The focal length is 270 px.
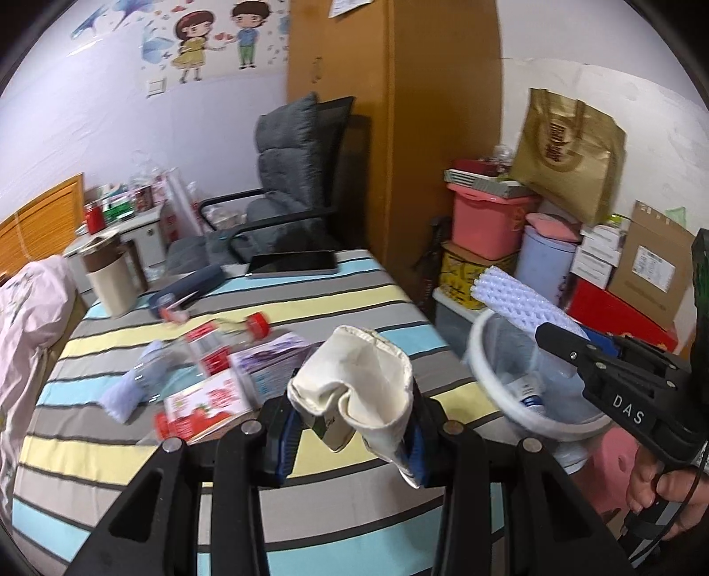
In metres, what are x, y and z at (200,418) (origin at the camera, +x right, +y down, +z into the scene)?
(-0.119, 0.090, 0.178)

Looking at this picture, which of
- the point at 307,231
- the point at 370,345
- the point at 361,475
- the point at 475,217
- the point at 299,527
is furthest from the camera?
the point at 475,217

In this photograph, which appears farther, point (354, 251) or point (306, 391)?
point (354, 251)

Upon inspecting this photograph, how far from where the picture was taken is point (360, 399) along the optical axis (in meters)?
0.080

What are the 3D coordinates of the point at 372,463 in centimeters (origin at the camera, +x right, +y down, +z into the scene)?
(1.6, 12.4, 18.7)

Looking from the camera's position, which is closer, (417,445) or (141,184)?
(417,445)

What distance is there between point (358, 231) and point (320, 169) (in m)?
0.287

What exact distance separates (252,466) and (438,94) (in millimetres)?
857

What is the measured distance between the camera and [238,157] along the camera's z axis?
106.3 cm

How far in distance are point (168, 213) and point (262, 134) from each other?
52.6cm

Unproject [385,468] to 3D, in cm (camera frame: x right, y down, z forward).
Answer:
(2.7, 12.6, 18.3)

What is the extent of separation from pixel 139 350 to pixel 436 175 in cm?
81.8

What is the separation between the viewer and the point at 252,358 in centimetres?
22.1

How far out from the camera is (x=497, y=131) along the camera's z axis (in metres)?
0.739

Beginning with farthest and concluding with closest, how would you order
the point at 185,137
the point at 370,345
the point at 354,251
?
the point at 185,137 → the point at 354,251 → the point at 370,345

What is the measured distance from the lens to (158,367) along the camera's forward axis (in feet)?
0.636

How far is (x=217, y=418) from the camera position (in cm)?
17.8

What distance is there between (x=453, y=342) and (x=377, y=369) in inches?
36.24

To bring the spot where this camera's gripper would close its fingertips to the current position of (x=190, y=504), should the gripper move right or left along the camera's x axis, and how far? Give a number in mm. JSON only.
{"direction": "left", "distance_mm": 44}

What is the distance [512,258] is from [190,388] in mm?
910

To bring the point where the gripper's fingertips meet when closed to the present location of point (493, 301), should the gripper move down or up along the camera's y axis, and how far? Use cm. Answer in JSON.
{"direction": "up", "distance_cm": 3.7}

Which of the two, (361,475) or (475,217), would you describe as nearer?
(361,475)

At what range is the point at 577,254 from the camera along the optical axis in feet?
1.765

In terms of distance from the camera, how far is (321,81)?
70.5 centimetres

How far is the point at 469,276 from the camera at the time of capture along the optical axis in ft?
2.541

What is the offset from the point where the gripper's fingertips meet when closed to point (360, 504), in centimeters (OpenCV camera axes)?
(0.7, 10.8, 2.7)

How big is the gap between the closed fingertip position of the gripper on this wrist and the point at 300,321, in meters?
0.218
